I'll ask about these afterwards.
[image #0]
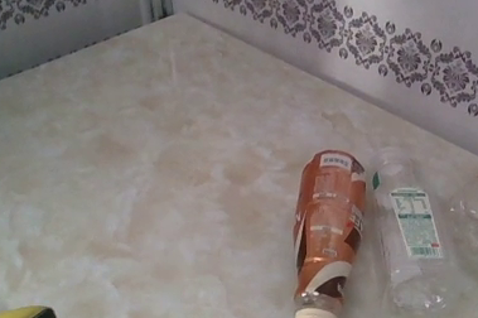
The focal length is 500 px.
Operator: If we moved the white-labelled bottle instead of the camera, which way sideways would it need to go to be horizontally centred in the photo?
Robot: left
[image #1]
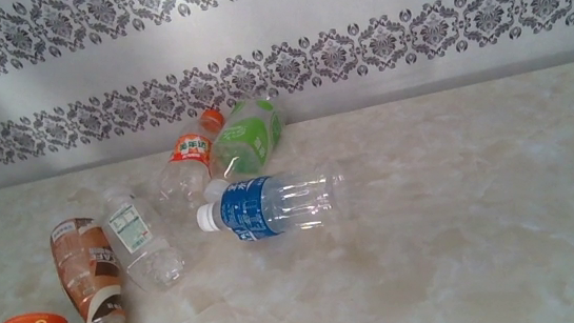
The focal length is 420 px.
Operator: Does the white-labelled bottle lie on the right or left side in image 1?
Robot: left
